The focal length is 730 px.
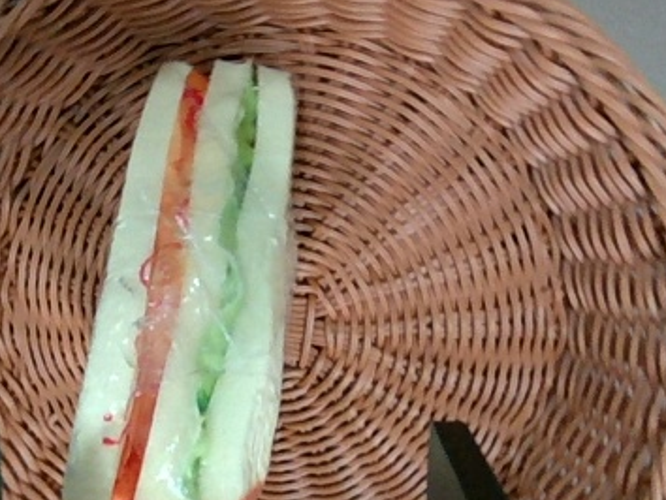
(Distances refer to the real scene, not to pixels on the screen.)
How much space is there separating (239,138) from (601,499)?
175mm

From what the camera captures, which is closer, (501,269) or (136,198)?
(136,198)

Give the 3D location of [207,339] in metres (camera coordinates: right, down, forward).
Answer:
(-0.034, 0.024, 0.194)

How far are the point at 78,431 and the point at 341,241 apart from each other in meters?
0.120

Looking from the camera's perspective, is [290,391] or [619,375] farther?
[290,391]

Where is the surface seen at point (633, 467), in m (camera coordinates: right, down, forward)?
(0.099, 0.072, 0.256)

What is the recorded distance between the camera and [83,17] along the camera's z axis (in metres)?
0.228

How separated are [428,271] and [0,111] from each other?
0.162 meters

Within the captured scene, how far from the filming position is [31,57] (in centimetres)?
23.3

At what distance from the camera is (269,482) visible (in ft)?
0.982

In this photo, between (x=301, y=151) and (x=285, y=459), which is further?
(x=285, y=459)

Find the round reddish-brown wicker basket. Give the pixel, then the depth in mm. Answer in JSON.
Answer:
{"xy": [495, 207], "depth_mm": 267}

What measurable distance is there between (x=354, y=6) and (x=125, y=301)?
120 mm

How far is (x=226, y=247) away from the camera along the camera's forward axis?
0.210 m

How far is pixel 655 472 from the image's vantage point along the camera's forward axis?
247 millimetres

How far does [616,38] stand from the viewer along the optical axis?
26.4 centimetres

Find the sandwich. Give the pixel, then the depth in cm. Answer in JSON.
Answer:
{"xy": [189, 326], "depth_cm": 19.4}

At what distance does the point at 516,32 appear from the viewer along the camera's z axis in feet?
0.706

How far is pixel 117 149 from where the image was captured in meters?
0.268
